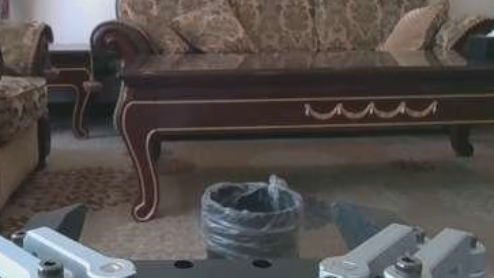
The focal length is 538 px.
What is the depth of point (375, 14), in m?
3.478
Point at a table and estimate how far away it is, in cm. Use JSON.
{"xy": [359, 109], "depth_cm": 179.0}
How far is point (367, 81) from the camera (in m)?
1.770
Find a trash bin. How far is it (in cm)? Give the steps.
Location: (252, 218)
Endpoints: (200, 219), (302, 216)
Size in the image = sqrt((302 - 200)^2 + (219 - 216)^2) = 102 px
True size ≈ 22.3 cm
Distance from the camera = focal length * true size / size in the image = 538 * 22.3 / 102 = 117.6 cm
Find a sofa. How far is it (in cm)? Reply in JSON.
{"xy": [276, 15], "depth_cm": 349.1}
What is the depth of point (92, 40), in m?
2.813
